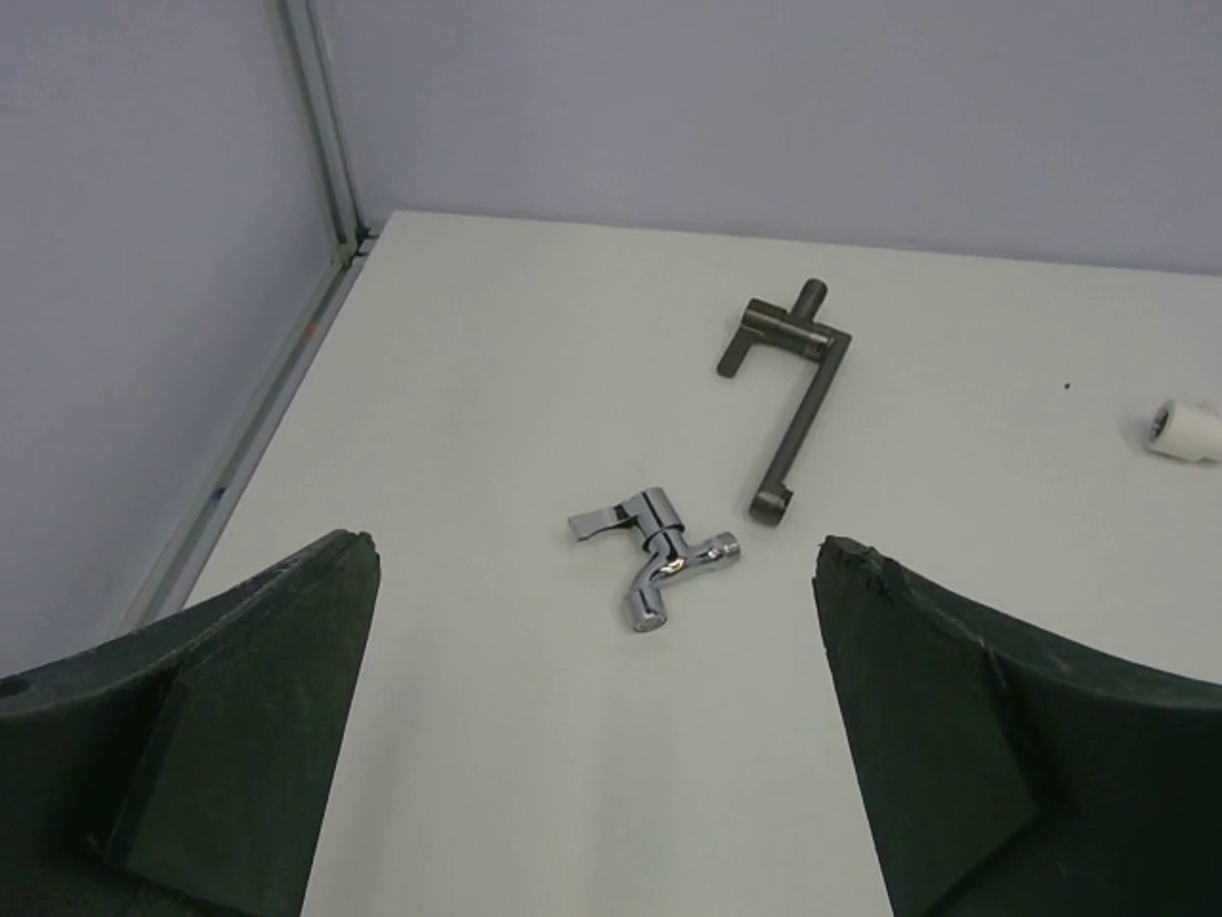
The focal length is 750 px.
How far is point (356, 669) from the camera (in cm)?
13.9
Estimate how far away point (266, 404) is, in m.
0.576
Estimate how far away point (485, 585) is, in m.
0.439
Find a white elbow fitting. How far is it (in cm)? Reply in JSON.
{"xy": [1186, 430], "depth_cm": 50.4}
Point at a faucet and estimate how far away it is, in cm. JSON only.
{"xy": [673, 562], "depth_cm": 43.4}
